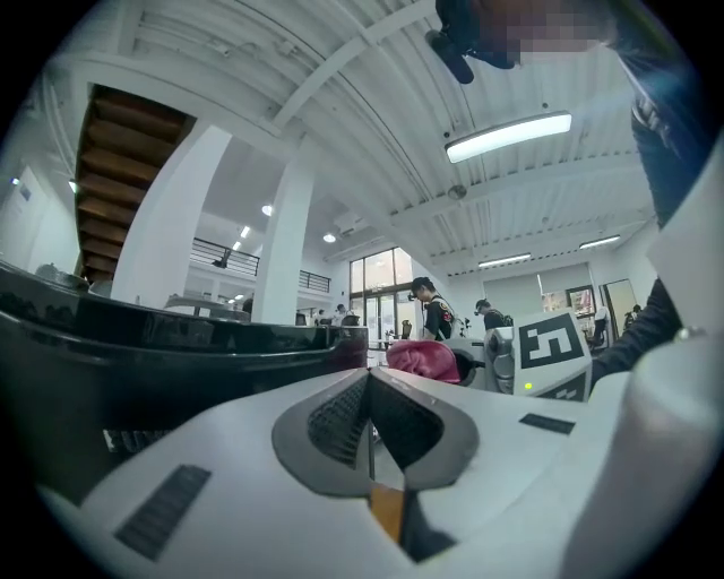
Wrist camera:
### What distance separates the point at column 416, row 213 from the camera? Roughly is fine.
About 8 ft from the camera.

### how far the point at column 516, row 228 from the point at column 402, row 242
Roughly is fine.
Best guess: 8 ft.

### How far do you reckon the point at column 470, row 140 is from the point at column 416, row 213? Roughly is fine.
Just about 4 ft.

